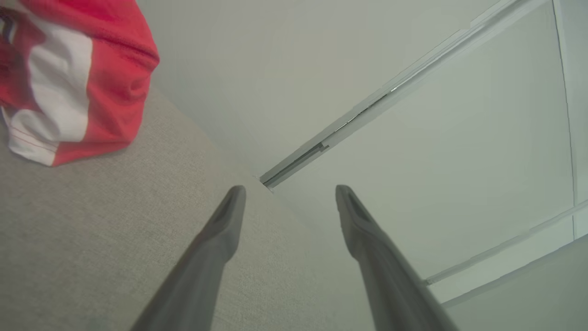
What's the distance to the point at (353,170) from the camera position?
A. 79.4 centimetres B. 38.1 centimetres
A. 79.4 centimetres
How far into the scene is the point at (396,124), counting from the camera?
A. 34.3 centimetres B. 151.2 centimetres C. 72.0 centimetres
C. 72.0 centimetres
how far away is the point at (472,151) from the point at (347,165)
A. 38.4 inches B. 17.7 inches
B. 17.7 inches
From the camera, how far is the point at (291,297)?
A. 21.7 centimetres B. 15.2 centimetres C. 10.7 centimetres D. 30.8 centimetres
D. 30.8 centimetres
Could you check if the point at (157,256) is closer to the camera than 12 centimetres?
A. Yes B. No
B. No
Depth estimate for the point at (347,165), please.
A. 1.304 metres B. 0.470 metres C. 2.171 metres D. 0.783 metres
D. 0.783 metres
